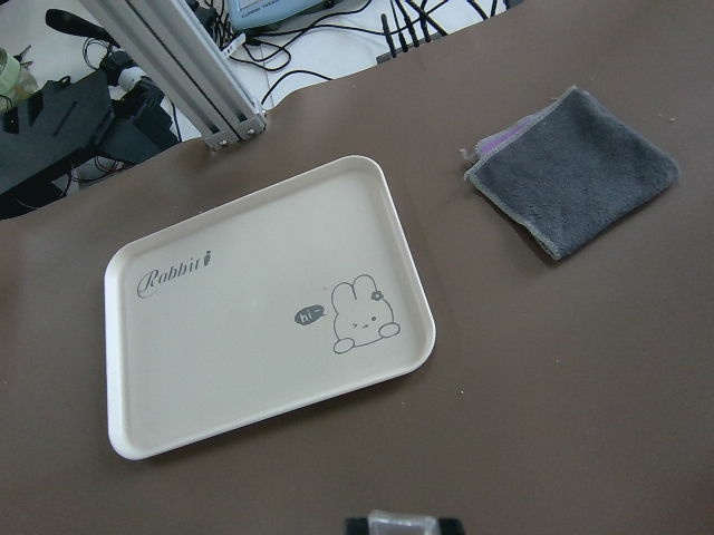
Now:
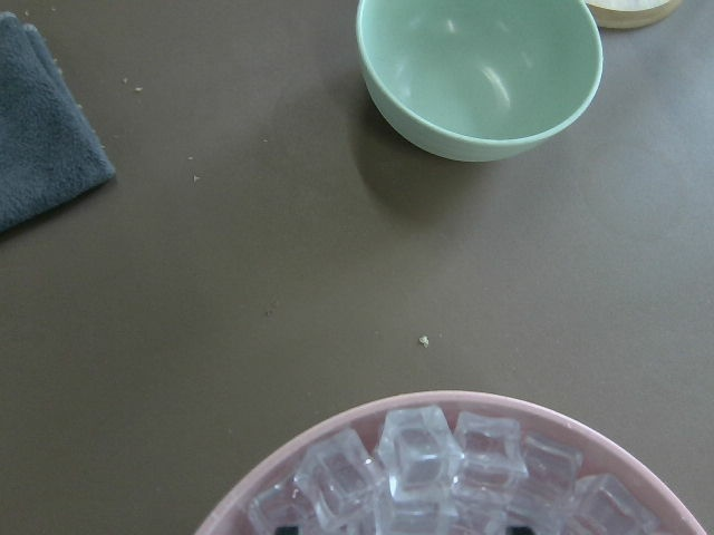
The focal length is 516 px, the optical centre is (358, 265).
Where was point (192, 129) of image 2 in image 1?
out of view
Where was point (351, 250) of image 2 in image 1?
out of view
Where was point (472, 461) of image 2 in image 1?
out of view
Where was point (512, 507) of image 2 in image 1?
out of view
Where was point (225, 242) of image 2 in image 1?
out of view
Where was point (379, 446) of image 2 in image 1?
out of view
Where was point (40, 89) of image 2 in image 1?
[619, 128]
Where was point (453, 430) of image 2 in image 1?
out of view
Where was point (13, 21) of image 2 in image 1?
[579, 91]
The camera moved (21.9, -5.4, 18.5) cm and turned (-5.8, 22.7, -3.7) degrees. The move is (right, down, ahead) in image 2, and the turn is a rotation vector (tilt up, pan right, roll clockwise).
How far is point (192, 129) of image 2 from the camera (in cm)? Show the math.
Same point in image 1: out of view, so can't triangulate
Depth ~ 30.2 cm
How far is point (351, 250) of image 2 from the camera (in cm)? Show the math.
Same point in image 1: out of view, so can't triangulate
Depth ~ 29.0 cm
